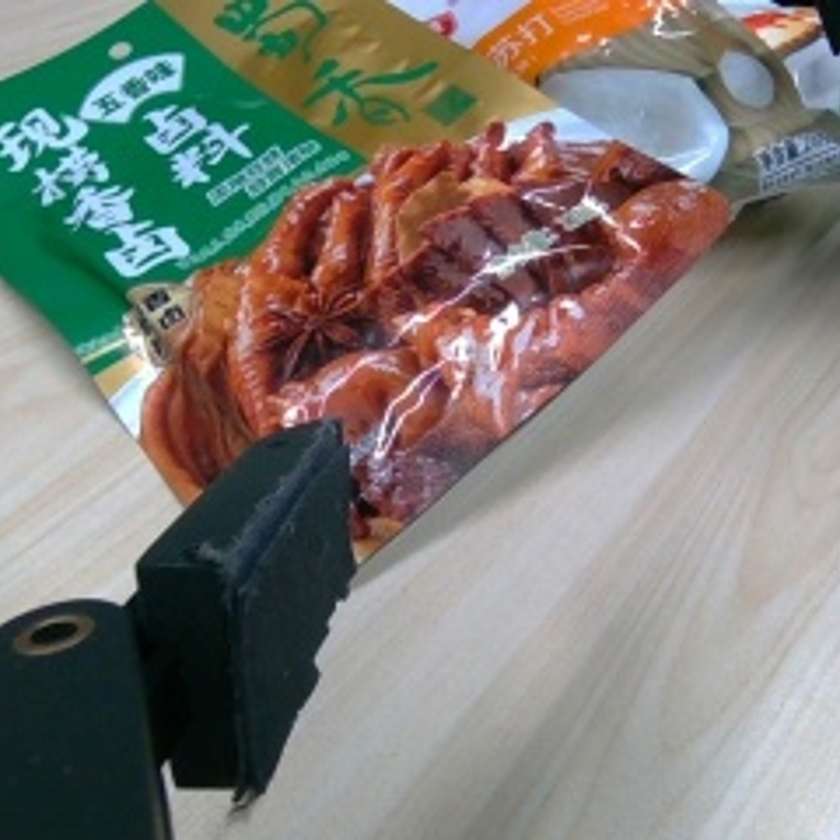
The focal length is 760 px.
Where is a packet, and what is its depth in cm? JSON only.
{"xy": [309, 225], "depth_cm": 21.9}
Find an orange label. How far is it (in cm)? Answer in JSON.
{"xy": [558, 40], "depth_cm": 28.2}
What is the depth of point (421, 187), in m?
0.223
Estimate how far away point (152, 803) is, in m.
0.048
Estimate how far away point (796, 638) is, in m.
0.183
